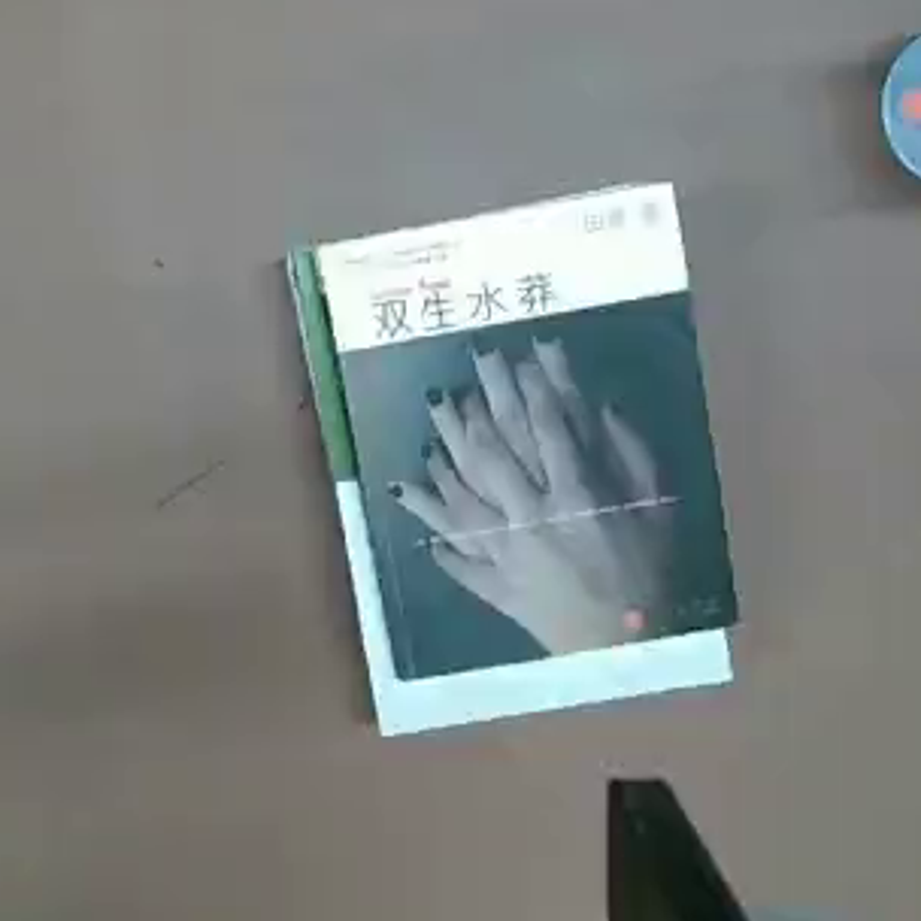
Operator: Estimate depth: the book at (504, 374).
Robot: 54.4 centimetres
Operator: Judging by the image, how wide do you think the book at (504, 374) is?
Robot: 17.7 centimetres
